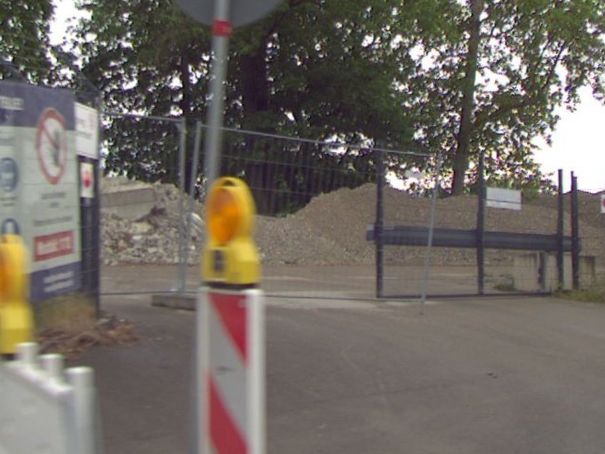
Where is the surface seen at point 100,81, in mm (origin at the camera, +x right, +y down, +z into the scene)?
(-10739, -7453, 48704)

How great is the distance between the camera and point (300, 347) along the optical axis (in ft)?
28.9

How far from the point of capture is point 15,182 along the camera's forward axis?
23.4ft

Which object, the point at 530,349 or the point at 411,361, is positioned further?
the point at 530,349

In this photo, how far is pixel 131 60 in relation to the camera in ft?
145

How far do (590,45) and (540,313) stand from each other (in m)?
34.7

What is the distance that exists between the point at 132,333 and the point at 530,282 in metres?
9.82

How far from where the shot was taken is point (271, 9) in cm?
403

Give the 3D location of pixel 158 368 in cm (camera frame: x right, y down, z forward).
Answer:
(-115, 109, 738)

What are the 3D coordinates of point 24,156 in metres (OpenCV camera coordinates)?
(-2.20, -0.54, 7.24)

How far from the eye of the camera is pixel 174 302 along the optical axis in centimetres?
1015

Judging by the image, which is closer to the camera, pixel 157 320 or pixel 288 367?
pixel 288 367

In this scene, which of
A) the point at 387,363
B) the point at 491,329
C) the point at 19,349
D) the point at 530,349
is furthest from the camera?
the point at 491,329

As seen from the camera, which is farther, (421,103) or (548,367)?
(421,103)

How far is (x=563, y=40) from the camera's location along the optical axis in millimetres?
44476

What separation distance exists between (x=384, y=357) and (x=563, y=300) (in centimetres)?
701

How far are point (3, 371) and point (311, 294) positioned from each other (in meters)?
6.42

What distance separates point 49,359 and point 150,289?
4645mm

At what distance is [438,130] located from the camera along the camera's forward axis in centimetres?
4767

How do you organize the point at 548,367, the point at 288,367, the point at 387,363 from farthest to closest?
the point at 548,367, the point at 387,363, the point at 288,367

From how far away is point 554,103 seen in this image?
46.4 metres

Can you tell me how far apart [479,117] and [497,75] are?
615 cm

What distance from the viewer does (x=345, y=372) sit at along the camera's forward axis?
8.19m
